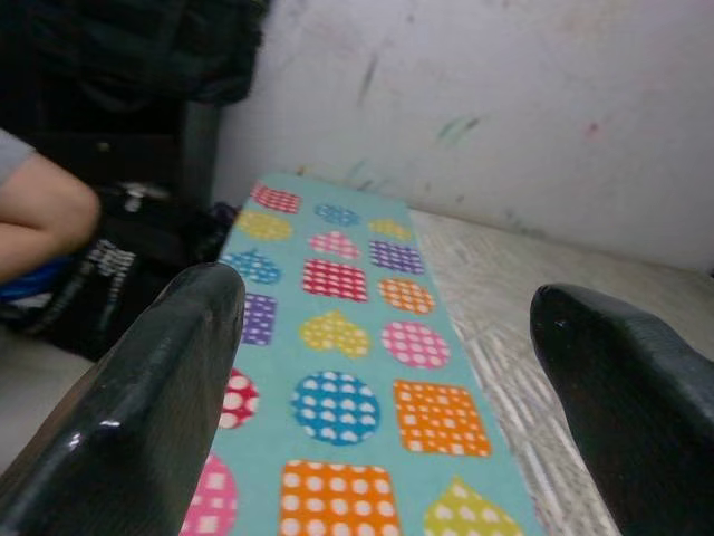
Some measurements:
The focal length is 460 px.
Comparing the spot at pixel x=539, y=324 and the spot at pixel x=305, y=424, the more distant object is the spot at pixel x=305, y=424.
The estimated depth of the spot at pixel x=640, y=497 from the camera is 7 cm.
The distance of the spot at pixel x=343, y=261 from the spot at pixel x=305, y=424 is about 48 cm.
distance from the spot at pixel x=460, y=303 to the spot at pixel x=300, y=235 is roughly 40 cm
